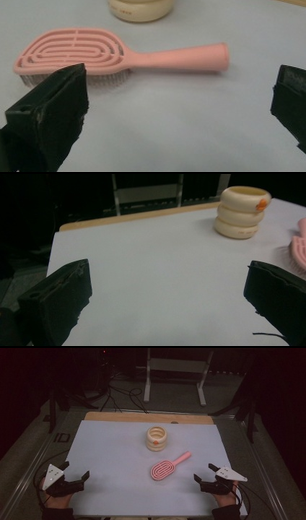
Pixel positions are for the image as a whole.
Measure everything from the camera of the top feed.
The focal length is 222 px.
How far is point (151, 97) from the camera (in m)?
0.225
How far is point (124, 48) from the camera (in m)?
0.242
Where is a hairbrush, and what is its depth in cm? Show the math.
Location: (110, 56)
Edges: (19, 57), (228, 57)
Apparent size = 228 - 19 = 209 px
True size: about 21.7 cm
Distance from the camera = focal length * true size / apparent size = 222 * 21.7 / 209 = 23.0 cm
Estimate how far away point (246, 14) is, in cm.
34.4
